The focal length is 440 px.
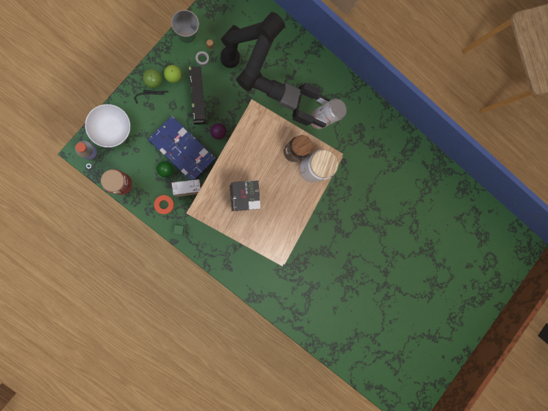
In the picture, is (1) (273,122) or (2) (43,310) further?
(2) (43,310)

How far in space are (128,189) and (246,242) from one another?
0.503 m

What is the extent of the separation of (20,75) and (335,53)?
1682 millimetres

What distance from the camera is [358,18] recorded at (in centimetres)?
256.1

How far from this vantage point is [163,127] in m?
1.517

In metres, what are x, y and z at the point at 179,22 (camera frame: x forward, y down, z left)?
(1.533, -0.643, 0.334)

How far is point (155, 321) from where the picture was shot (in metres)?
2.347

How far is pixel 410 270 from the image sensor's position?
66.18 inches

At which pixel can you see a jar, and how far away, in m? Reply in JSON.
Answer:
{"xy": [116, 181], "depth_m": 1.381}

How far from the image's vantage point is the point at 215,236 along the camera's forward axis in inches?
61.83

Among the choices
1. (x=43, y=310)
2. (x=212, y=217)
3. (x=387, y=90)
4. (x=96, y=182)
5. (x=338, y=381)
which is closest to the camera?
(x=212, y=217)

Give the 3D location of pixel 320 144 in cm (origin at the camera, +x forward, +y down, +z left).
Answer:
(129.3, -18.0, -13.7)

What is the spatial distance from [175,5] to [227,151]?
154.5cm

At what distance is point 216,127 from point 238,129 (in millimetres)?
289

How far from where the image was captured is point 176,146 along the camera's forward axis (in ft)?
4.993

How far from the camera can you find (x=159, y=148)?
151.3 cm

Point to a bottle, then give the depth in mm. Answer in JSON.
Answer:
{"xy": [86, 150], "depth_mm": 1419}

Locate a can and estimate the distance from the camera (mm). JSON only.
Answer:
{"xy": [329, 112], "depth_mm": 1324}

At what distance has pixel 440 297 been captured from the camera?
5.568 feet

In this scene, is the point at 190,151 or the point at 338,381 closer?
the point at 190,151
